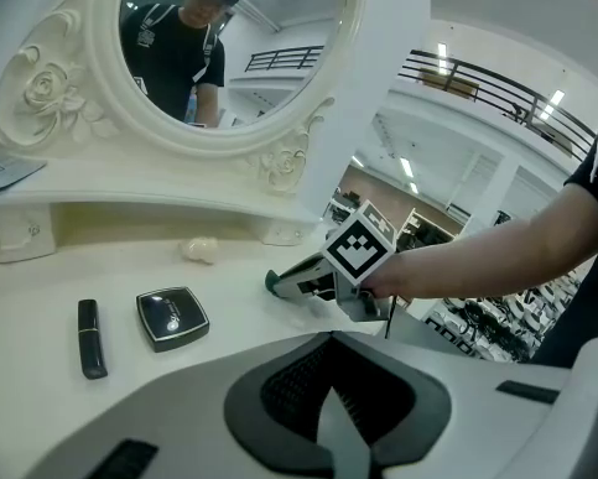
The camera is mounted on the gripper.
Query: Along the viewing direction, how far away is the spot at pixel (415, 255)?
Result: Approximately 8.1 in
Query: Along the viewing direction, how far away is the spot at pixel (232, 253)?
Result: Approximately 14.4 in
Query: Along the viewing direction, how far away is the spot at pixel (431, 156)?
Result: Approximately 110.3 in
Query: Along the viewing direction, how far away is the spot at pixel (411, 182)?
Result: Approximately 138.7 in
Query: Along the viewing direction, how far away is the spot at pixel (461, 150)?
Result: Approximately 76.7 in
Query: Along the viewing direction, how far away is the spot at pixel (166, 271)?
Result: Approximately 9.7 in
